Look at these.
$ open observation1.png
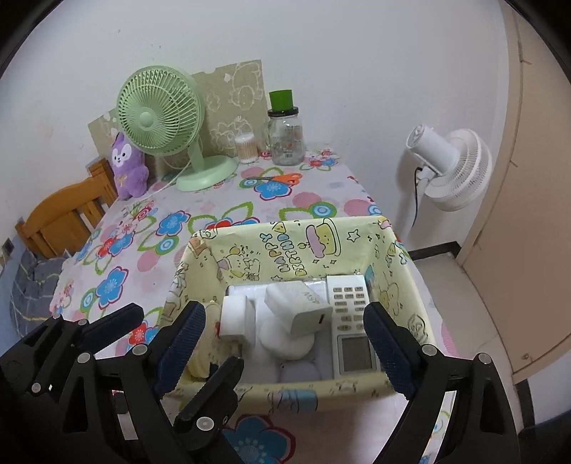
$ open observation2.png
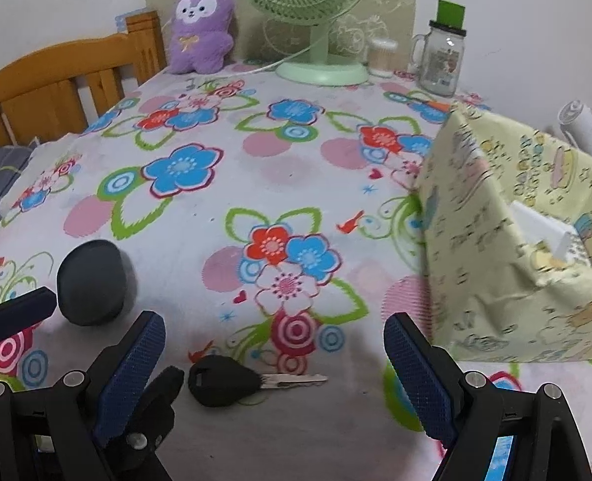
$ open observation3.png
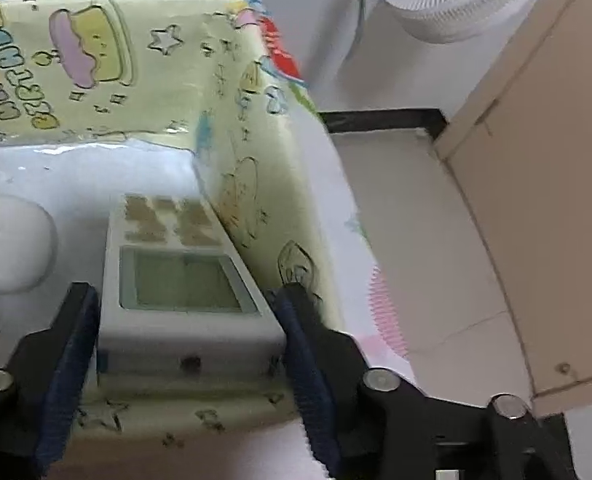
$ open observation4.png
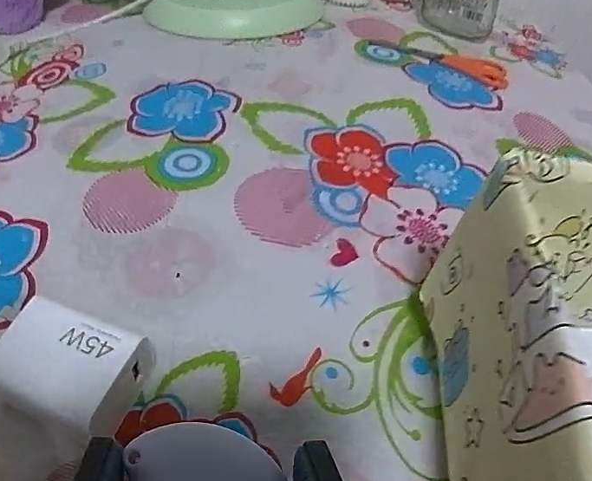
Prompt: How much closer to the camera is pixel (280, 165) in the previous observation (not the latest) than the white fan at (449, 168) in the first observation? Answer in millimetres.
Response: 341 millimeters.

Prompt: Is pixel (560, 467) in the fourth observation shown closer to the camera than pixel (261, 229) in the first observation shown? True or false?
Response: True.

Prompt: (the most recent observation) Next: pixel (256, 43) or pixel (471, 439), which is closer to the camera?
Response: Pixel (471, 439).

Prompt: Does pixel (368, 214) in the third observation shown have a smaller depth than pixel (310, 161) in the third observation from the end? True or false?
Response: False.

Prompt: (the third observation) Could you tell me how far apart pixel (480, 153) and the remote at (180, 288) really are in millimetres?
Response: 1261 millimeters.

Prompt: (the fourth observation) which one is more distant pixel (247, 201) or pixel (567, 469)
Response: Pixel (247, 201).

